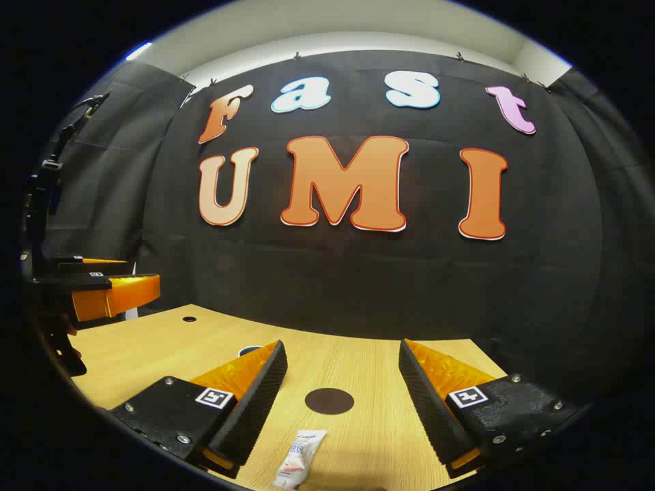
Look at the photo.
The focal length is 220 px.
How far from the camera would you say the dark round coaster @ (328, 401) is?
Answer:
roughly 0.325 metres
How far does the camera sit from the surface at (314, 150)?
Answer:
roughly 0.620 metres
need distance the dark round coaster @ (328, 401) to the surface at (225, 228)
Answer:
roughly 0.704 metres
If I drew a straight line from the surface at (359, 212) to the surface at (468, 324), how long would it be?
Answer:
roughly 0.547 metres
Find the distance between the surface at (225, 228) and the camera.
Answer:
roughly 0.754 metres
